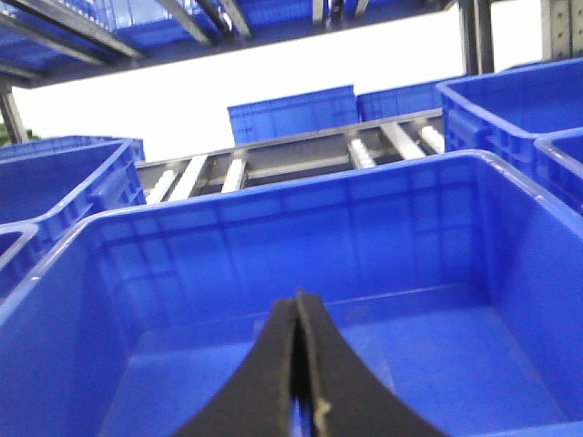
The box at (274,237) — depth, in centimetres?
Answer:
Roughly 47.7 centimetres from the viewpoint.
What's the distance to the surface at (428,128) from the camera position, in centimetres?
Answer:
Somewhere near 104.0 centimetres.
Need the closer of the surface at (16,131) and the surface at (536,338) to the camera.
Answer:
the surface at (536,338)
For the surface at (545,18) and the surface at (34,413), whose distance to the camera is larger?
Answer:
I'd go with the surface at (545,18).
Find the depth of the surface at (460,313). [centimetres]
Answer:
The surface at (460,313) sits about 47.0 centimetres away.
